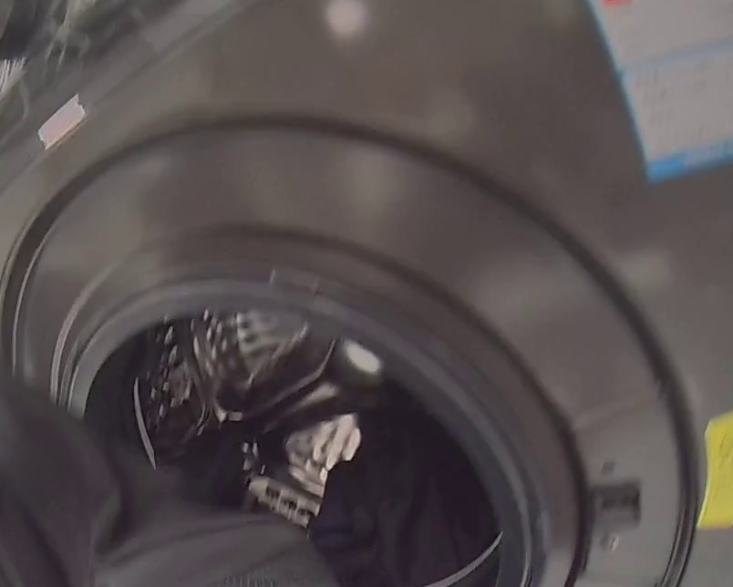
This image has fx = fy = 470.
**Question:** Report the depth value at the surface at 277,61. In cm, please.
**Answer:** Roughly 17.8 centimetres.

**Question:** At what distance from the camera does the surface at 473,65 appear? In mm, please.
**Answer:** Its depth is about 164 millimetres.

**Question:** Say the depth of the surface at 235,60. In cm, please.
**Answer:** Its depth is about 18.1 centimetres.

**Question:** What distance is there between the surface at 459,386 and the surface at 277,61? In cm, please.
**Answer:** Looks like 15.2 centimetres.

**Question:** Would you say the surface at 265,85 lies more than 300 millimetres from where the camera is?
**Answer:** No.

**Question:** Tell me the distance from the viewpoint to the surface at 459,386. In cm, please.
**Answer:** Maybe 20.6 centimetres.

